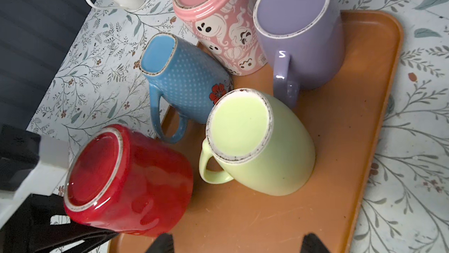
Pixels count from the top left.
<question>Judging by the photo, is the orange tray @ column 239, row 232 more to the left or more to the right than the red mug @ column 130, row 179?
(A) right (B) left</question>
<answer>A</answer>
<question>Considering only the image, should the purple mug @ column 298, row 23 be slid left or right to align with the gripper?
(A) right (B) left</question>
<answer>B</answer>
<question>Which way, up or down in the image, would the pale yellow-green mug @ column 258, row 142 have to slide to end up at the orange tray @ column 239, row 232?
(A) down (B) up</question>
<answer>A</answer>
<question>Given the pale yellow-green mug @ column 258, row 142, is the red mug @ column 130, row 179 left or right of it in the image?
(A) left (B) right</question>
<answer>A</answer>
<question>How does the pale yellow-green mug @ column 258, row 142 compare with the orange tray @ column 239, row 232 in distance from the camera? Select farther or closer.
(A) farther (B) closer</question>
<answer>B</answer>
